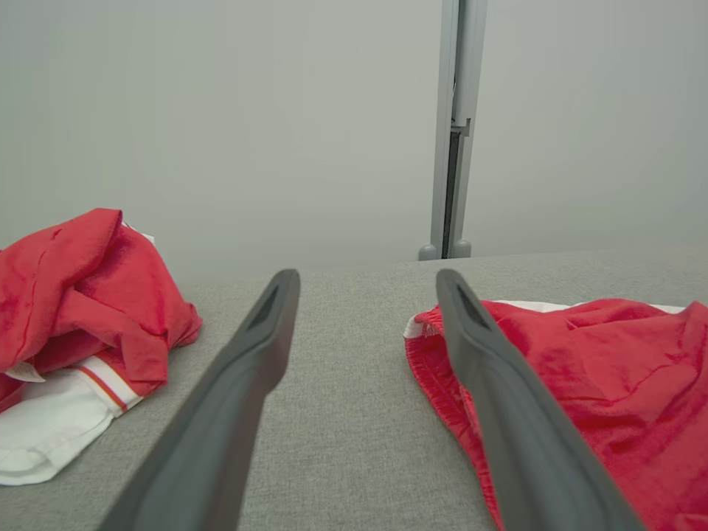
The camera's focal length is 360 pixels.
Tell me the distance from the viewpoint to the surface at (416, 142).
roughly 69.5 cm
For the log: distance between the surface at (355, 397) and the surface at (157, 425)?
roughly 13.7 cm
So how far away from us is the surface at (393, 107) in this picture?
roughly 66.8 cm
If you measured straight from the surface at (393, 107) to the surface at (706, 283) with a ruler, what would you get?
roughly 54.1 cm
depth of the surface at (157, 425)
roughly 24.8 cm
The surface at (416, 142) from the surface at (560, 355), distance?
roughly 57.5 cm
